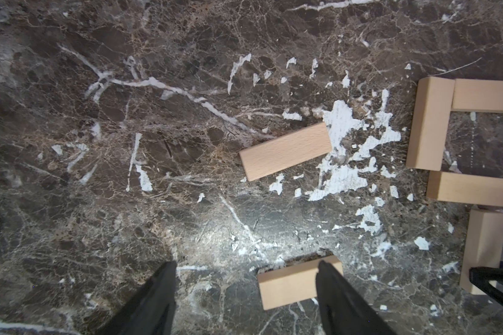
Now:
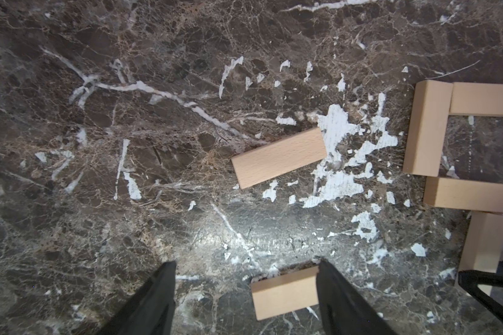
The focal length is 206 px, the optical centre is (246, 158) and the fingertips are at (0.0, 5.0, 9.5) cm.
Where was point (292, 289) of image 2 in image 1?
[298, 280]
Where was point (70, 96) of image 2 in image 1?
[86, 91]
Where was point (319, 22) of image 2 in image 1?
[324, 21]
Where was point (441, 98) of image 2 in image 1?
[443, 94]
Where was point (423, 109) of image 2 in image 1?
[426, 105]
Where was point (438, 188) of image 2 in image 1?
[441, 182]
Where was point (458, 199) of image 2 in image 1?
[460, 194]
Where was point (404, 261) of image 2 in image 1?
[407, 254]
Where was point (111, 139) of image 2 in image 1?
[124, 133]
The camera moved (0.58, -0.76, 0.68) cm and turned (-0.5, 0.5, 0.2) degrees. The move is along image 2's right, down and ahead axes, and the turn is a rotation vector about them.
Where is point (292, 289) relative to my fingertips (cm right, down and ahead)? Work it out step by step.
In image 1: (298, 280)
Lens distortion: small
Without the rotation = (298, 280) rotated by (0.5, -0.5, -0.2) degrees = (296, 277)
Disparity in y = 277 − 289 = -12 px
Pixels from centre = 277 − 158 = 119 px
Depth = (focal length × move down − pixels from centre × move ahead) ÷ disparity = (206 × (-0.76) − 119 × 0.68) ÷ (-12) = (-156.56 − 80.92) ÷ (-12) = -237.48 ÷ (-12) = 19.8 cm
Right of the camera ≈ 4.5 cm
Down from the camera ≈ 11.8 cm
Offset = (right, down, depth) − fingertips = (4.5, 11.8, 19.8) − (0.0, 5.0, 9.5) = (4.5, 6.8, 10.3) cm
Between the fingers? no
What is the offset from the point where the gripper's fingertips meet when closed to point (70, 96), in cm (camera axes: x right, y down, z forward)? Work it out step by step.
In image 1: (86, 91)
Lens distortion: small
Without the rotation = (86, 91) rotated by (0.5, -0.5, -0.2) degrees = (82, 89)
Disparity in x = 82 − 70 = 12 px
Pixels from centre = 82 − 246 = -164 px
Depth = (focal length × move right − pixels from centre × move ahead) ÷ disparity = (206 × 0.58 − (-164) × 0.68) ÷ 12 = (119.48 − (-111.52)) ÷ 12 = 231 ÷ 12 = 19.2 cm
Right of the camera ≈ -16.5 cm
Down from the camera ≈ -5.5 cm
Offset = (right, down, depth) − fingertips = (-16.5, -5.5, 19.2) − (0.0, 5.0, 9.5) = (-16.5, -10.5, 9.7) cm
Between the fingers? no
